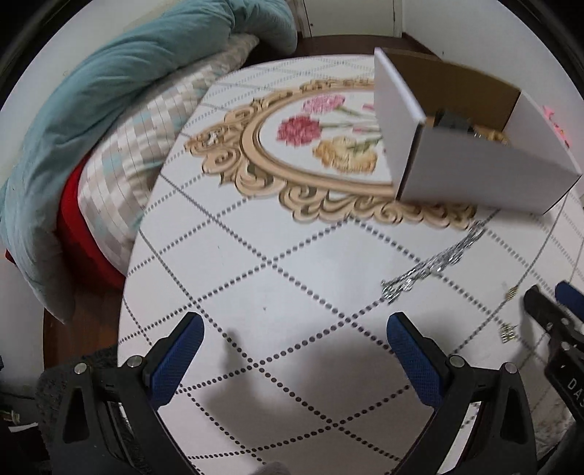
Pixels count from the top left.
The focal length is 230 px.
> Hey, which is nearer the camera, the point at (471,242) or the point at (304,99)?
The point at (471,242)
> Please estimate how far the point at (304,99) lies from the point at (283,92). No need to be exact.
Around 36 mm
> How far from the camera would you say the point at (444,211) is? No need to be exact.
Around 138 mm
